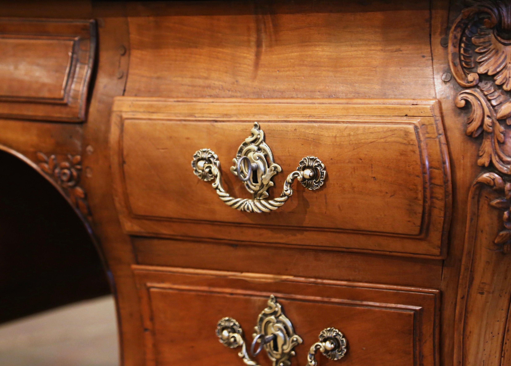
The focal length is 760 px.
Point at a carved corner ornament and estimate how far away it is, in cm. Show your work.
Position in the image: (66, 178)
Endpoints: (40, 152), (90, 220)
Span in pixels = √((90 − 40)² + (220 − 152)²) = 84 px
Actual span ≈ 9.0 cm
Distance = focal length × actual span / span in pixels = 760 × 9.0 / 84 = 81.4 cm
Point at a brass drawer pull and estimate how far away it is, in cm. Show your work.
Position in the image: (257, 174)
Endpoints: (191, 166), (324, 179)
Span in pixels = √((324 − 191)² + (179 − 166)²) = 134 px
Actual span ≈ 12.5 cm
Distance = focal length × actual span / span in pixels = 760 × 12.5 / 134 = 70.9 cm
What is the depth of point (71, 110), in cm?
78.8
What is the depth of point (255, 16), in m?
0.725
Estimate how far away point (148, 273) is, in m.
0.806
